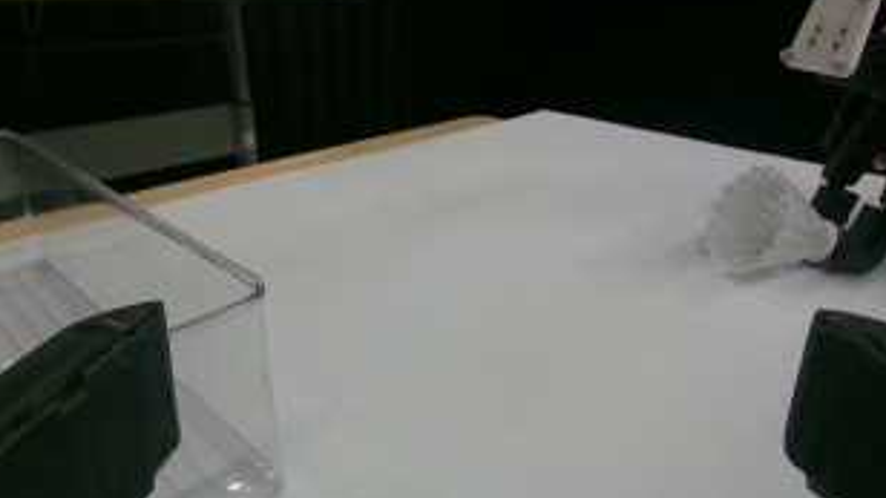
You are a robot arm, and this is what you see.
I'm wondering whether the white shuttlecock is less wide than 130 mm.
Yep.
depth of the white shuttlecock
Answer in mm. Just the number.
365
